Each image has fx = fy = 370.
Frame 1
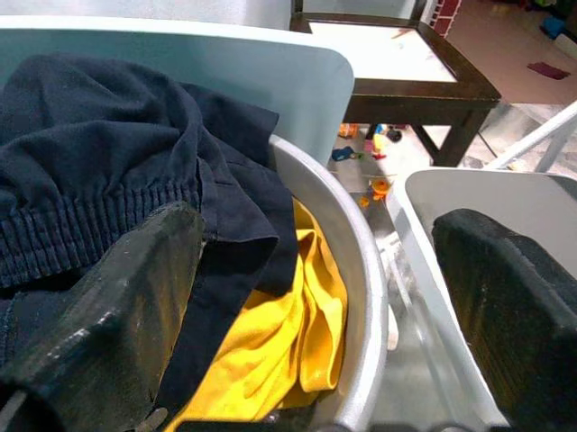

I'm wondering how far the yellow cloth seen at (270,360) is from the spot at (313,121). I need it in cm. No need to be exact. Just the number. 24
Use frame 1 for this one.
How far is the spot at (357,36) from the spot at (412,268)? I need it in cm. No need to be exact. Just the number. 62
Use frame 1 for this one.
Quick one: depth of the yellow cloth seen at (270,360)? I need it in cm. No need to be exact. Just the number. 24
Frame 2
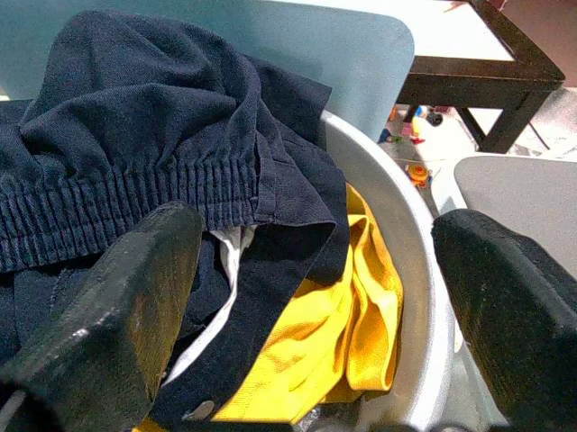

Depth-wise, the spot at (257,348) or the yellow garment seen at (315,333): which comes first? spot at (257,348)
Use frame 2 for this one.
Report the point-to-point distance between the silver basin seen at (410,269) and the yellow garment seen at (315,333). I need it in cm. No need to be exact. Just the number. 7
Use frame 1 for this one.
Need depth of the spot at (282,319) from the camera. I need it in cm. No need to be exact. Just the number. 24
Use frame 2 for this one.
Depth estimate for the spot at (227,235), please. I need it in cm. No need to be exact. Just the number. 16
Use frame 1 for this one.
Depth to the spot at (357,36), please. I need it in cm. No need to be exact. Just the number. 87
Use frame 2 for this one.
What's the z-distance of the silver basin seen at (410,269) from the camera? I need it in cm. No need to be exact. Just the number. 24
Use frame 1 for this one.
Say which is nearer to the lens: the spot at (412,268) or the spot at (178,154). spot at (178,154)
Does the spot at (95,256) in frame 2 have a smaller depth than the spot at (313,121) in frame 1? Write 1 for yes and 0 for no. 1
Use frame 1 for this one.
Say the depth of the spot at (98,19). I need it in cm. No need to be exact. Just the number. 30
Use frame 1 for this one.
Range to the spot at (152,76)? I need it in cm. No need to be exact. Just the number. 21
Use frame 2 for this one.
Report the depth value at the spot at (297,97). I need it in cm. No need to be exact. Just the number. 28
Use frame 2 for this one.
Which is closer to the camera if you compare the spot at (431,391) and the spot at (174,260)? spot at (174,260)
